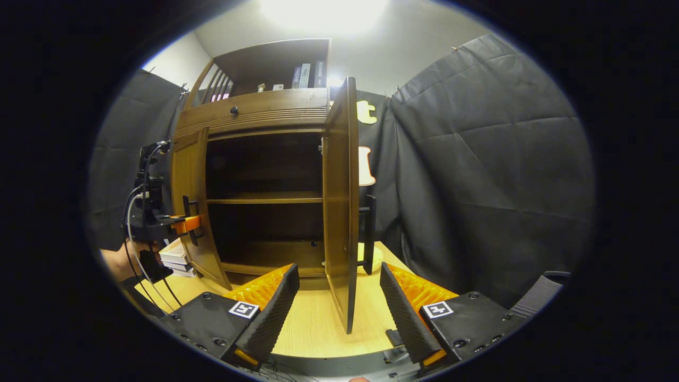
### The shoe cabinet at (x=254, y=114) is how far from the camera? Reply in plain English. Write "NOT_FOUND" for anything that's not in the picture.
I'd say 0.416 meters.

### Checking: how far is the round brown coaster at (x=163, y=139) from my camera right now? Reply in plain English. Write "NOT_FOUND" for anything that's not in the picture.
NOT_FOUND

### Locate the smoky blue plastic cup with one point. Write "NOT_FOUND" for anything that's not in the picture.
NOT_FOUND

